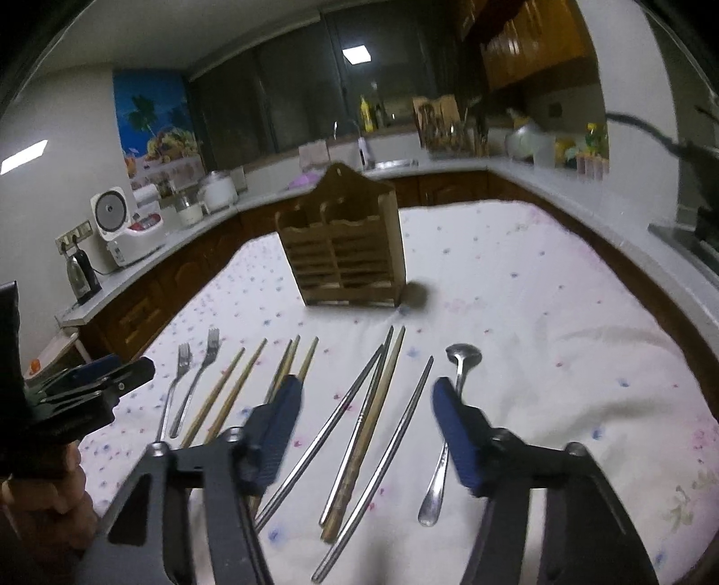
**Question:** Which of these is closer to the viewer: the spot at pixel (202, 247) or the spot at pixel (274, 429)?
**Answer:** the spot at pixel (274, 429)

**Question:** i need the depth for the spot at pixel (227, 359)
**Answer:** 32.2cm

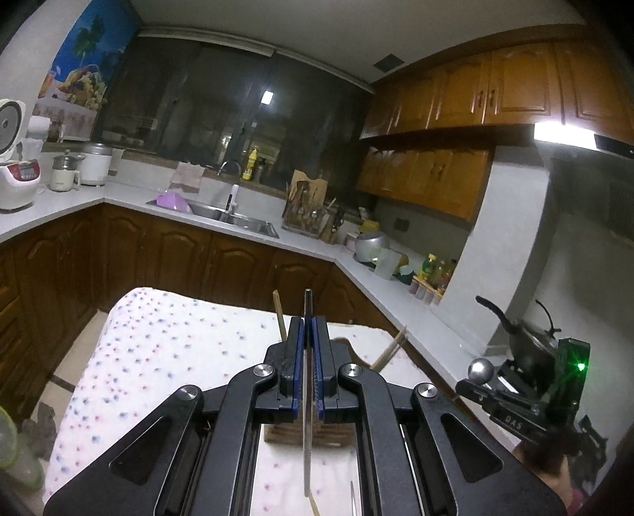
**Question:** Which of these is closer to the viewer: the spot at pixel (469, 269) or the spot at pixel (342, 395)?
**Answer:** the spot at pixel (342, 395)

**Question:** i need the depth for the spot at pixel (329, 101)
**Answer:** 179.9cm

